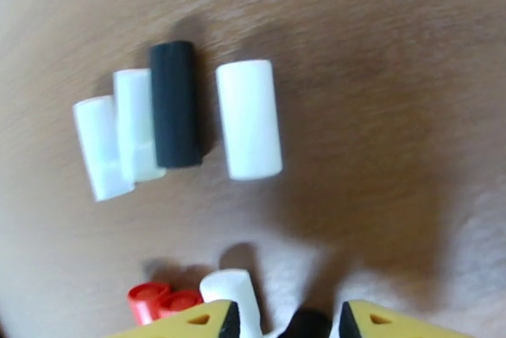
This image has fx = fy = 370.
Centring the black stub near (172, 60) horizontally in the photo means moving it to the right.
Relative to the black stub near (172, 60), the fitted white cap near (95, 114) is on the left in the image.
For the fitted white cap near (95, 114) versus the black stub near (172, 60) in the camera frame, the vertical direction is down.
